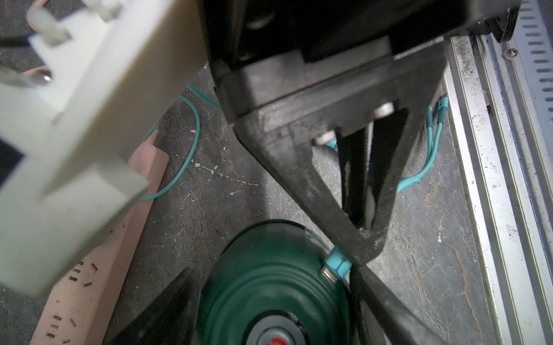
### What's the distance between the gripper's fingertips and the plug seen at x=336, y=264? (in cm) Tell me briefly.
Around 3.0 centimeters, I'd say.

